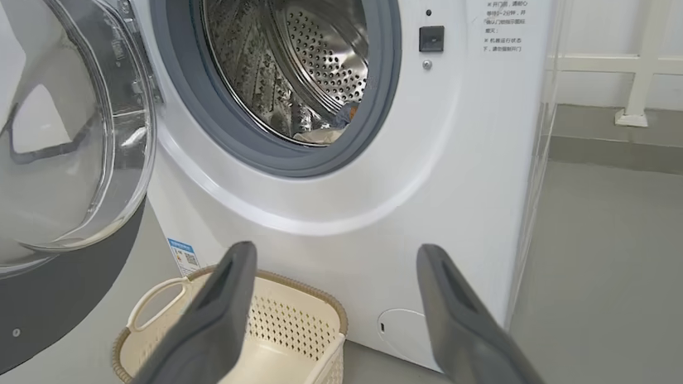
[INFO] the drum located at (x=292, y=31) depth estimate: 70 centimetres
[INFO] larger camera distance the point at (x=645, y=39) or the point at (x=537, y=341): the point at (x=645, y=39)
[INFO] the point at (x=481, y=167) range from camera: 37 centimetres
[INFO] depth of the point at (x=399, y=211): 44 centimetres
